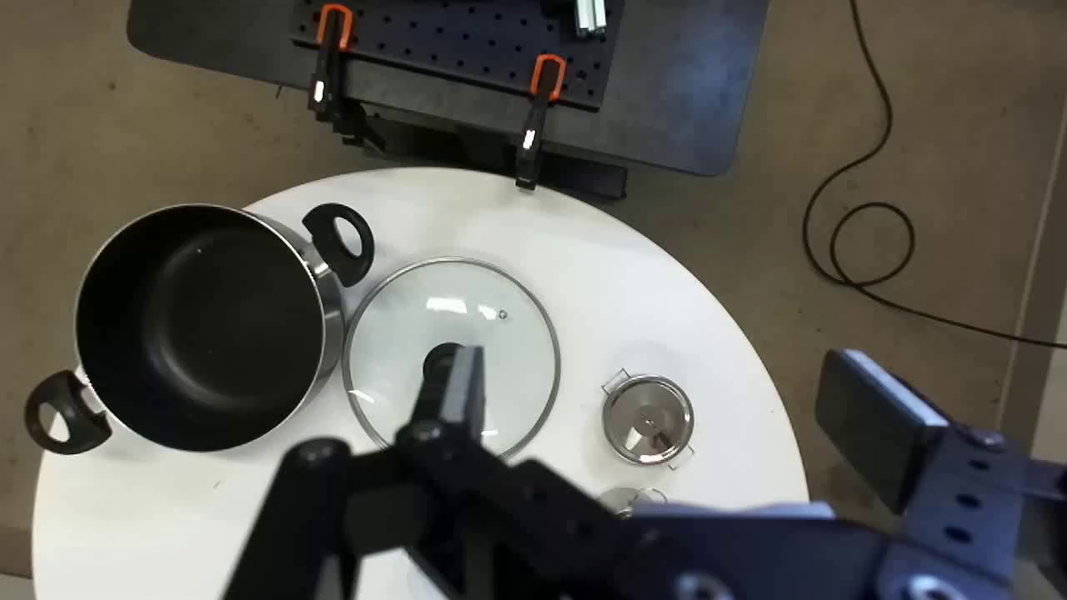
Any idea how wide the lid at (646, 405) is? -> Around 95 millimeters, I'd say.
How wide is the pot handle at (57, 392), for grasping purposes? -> Probably around 59 millimeters.
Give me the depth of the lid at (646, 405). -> Roughly 648 millimeters from the viewpoint.
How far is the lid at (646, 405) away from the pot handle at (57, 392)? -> Estimated: 583 millimeters.
